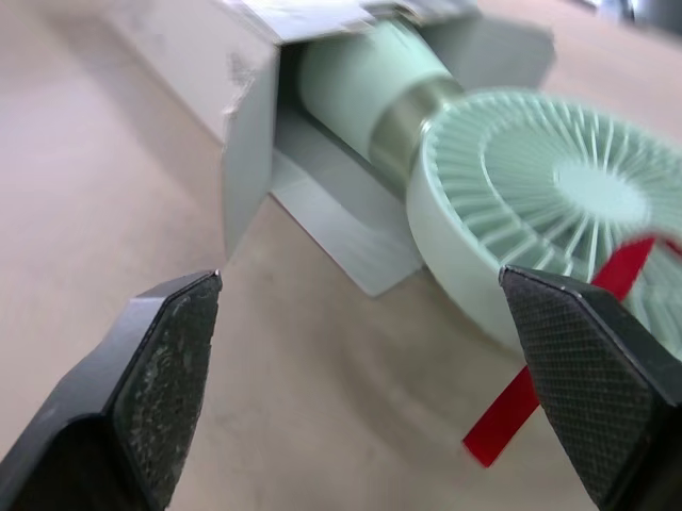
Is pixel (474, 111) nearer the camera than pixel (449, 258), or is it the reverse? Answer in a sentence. Of pixel (474, 111) and pixel (449, 258), nearest the camera position is pixel (449, 258).
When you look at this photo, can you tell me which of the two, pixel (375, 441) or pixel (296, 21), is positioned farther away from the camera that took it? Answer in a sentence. As for pixel (375, 441) and pixel (296, 21), the farther away is pixel (296, 21).
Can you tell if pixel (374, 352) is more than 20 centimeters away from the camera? no
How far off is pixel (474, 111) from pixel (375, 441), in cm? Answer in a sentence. Measured in 3D, the distance from pixel (375, 441) to pixel (474, 111) is 13.3 centimeters.
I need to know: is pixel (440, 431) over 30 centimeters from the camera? no
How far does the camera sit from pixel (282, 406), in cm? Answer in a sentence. In this image, the depth of pixel (282, 406) is roughly 14.9 centimeters.
